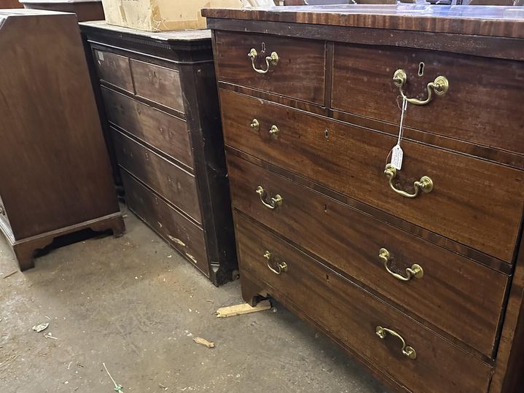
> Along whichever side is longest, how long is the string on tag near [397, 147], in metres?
Best guess, 0.18 m.
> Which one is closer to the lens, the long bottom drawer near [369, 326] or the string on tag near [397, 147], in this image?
The string on tag, I think.
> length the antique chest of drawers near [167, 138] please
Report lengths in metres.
Probably 1.14 m.
